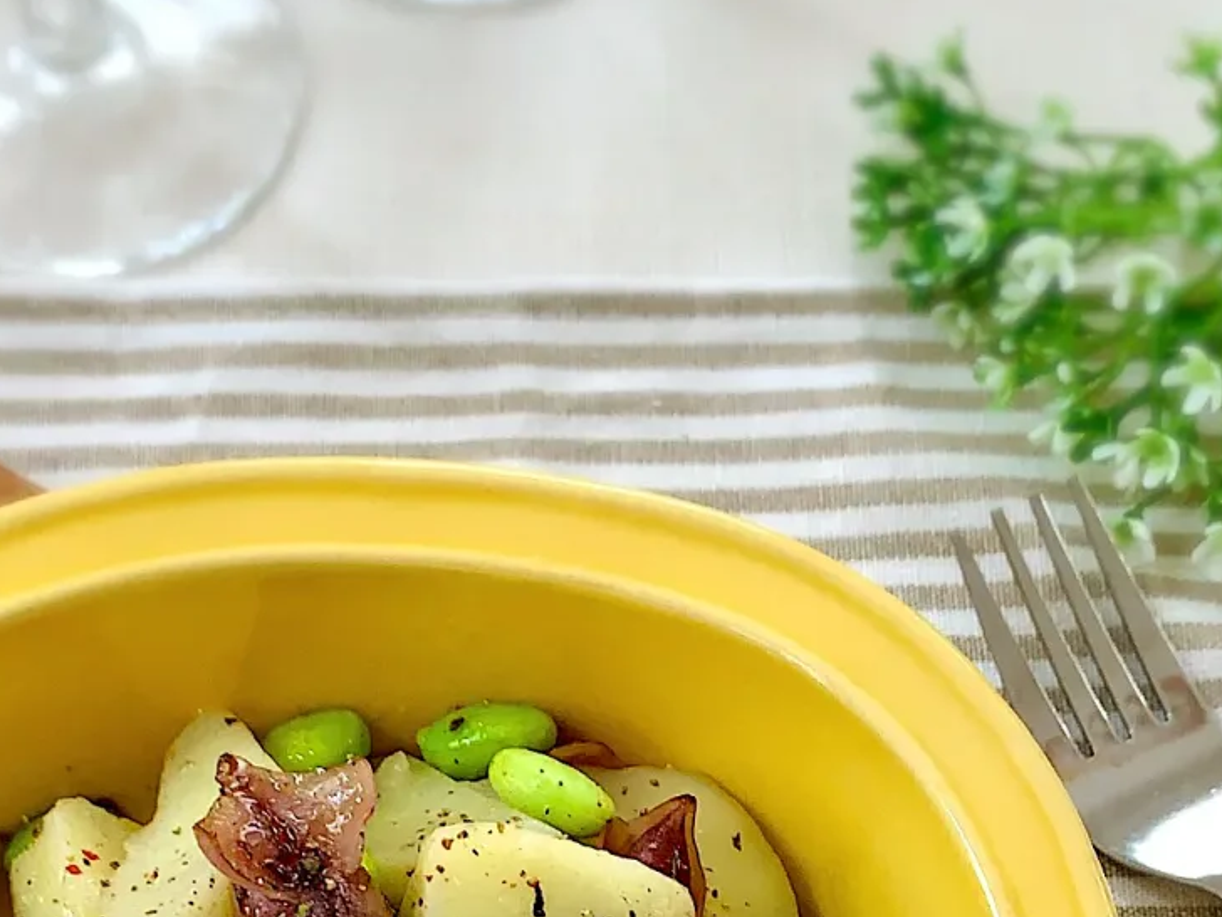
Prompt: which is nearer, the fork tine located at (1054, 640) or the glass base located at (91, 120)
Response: fork tine

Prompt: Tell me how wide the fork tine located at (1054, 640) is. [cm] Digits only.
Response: 0.3

